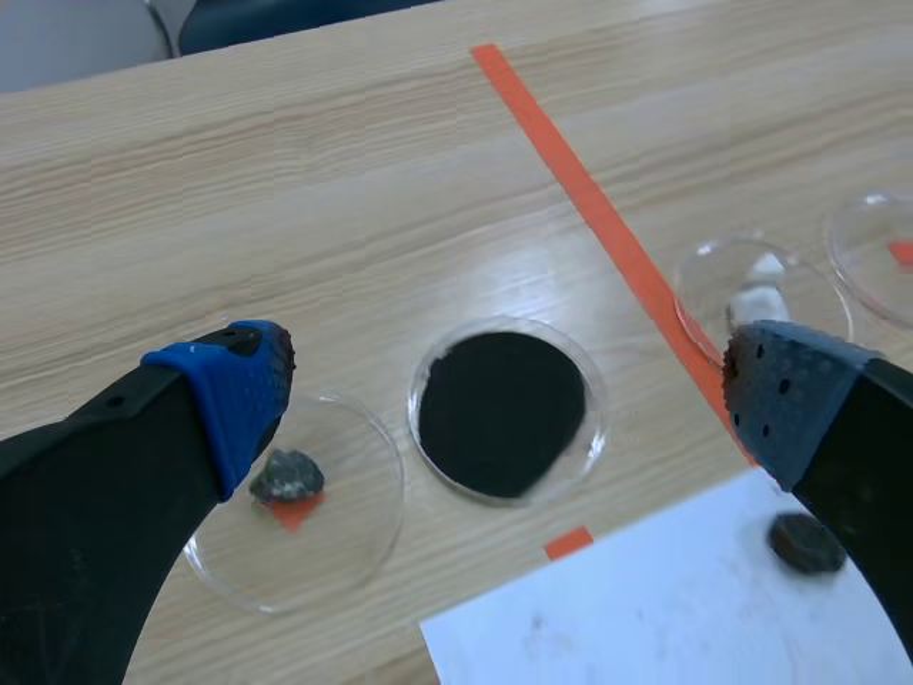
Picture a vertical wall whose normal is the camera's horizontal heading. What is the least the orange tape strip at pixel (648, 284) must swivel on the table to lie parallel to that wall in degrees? 69
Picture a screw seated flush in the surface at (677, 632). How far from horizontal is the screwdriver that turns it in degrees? 90
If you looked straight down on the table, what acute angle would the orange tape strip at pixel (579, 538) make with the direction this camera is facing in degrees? 65
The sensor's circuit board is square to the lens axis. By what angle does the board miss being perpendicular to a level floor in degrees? 59
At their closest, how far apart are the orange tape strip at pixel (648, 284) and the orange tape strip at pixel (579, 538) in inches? 3.5
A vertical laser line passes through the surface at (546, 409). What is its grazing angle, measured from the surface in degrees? 89
